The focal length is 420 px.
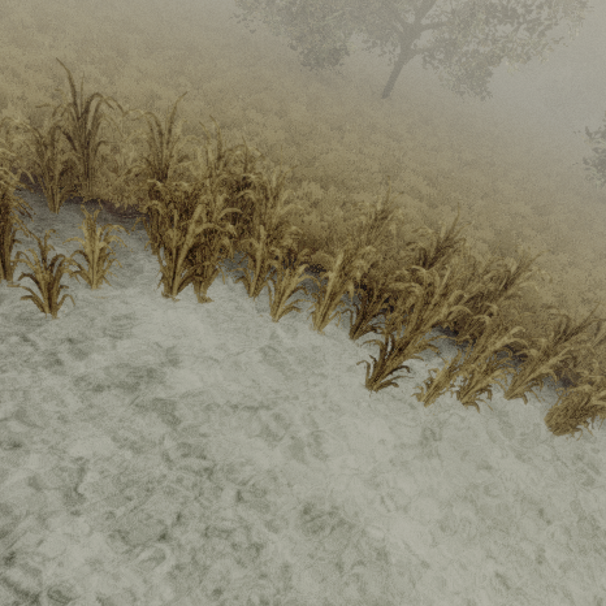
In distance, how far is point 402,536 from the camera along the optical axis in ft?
14.6

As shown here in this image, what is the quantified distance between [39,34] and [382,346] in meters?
13.2

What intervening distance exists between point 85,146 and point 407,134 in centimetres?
1363

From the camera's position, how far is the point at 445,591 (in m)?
4.15

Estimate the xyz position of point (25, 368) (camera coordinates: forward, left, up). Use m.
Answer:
(4.61, 3.07, -0.74)

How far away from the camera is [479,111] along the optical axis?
31.2 m

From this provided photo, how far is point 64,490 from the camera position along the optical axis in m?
3.78

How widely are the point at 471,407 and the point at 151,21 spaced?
20675mm

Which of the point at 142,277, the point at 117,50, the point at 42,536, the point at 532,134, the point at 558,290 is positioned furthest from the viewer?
the point at 532,134

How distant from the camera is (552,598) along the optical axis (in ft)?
14.5

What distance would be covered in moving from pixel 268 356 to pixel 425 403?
2329 millimetres

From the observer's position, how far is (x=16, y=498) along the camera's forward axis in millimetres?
3609

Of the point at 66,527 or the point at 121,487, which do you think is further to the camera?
the point at 121,487

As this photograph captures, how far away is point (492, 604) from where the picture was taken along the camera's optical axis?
419 centimetres

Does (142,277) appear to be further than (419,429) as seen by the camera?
Yes

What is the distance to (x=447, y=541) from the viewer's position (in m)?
4.56

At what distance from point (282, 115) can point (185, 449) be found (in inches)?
496

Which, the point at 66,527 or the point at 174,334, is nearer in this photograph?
the point at 66,527

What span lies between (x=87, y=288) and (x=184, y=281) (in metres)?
1.31

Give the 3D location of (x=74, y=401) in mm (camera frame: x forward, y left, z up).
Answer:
(4496, 2482, -1082)

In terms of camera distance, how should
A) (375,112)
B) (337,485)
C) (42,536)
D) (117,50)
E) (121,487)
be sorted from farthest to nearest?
(375,112)
(117,50)
(337,485)
(121,487)
(42,536)

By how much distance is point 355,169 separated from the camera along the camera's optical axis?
1216 centimetres

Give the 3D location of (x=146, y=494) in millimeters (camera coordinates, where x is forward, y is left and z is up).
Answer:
(3977, 1535, -1890)
